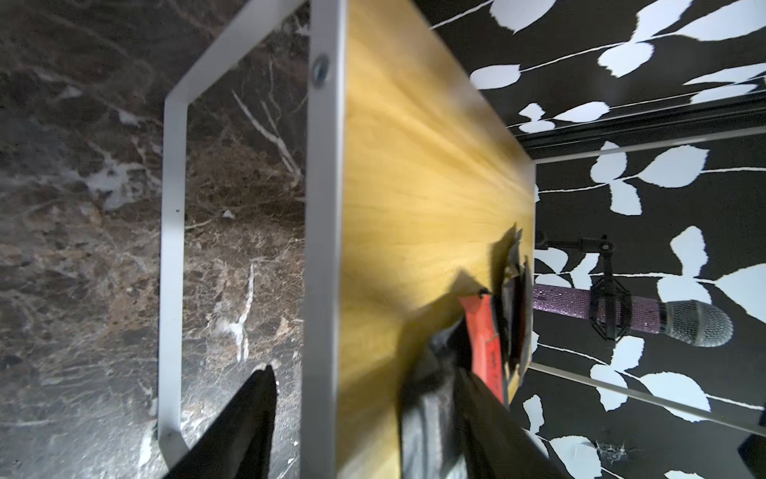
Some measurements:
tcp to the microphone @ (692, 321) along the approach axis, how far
17.2 cm.
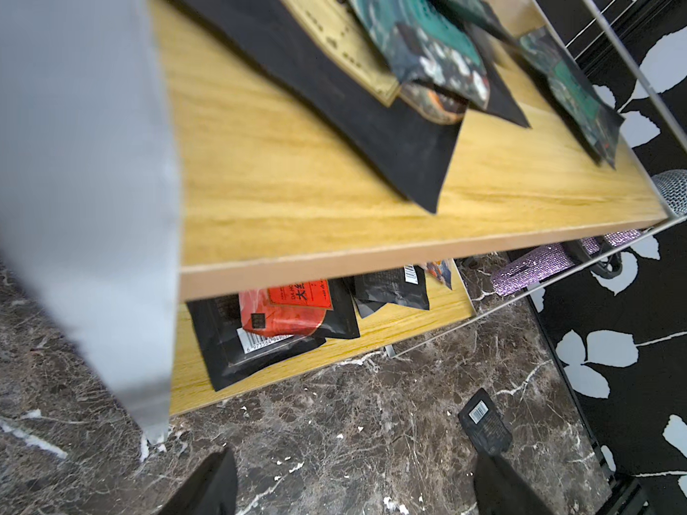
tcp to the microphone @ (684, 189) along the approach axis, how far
25.6 cm.
